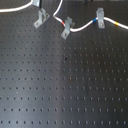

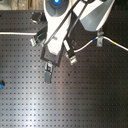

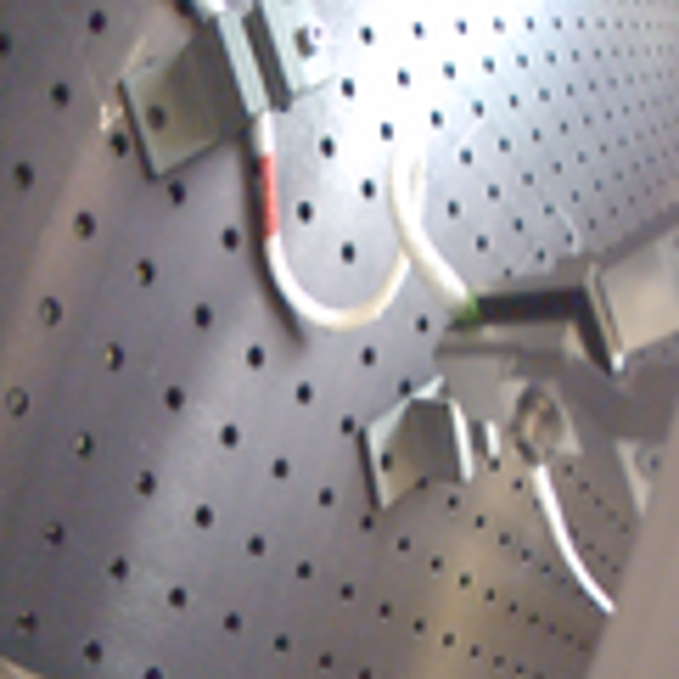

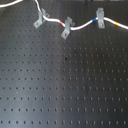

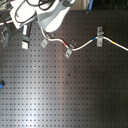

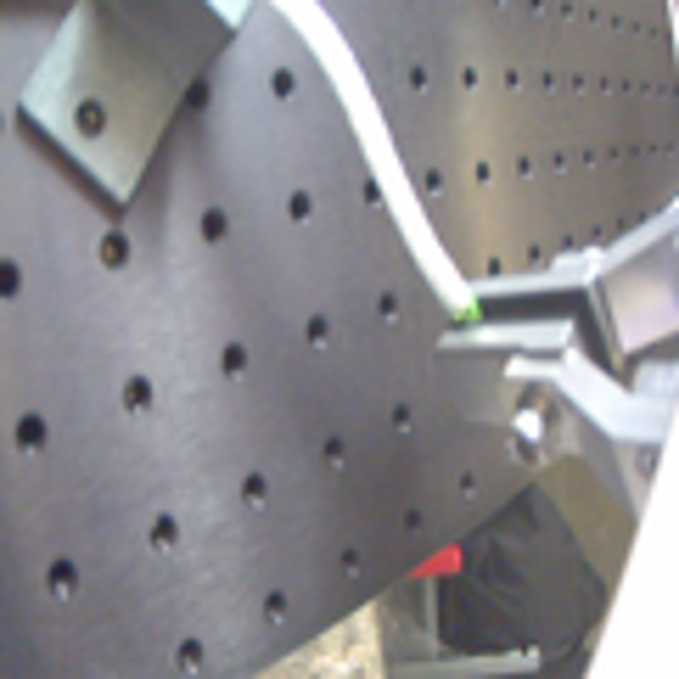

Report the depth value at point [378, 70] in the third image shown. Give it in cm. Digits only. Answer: 25.7
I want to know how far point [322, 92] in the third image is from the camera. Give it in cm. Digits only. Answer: 24.0
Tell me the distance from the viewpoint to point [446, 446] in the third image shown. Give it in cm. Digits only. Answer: 25.3
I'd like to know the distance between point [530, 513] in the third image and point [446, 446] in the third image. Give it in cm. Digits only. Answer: 10.7
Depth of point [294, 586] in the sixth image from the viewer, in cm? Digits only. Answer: 15.0
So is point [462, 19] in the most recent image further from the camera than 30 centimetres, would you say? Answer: No
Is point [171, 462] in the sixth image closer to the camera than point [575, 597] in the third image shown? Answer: Yes
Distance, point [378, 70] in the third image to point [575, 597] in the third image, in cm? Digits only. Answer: 28.5
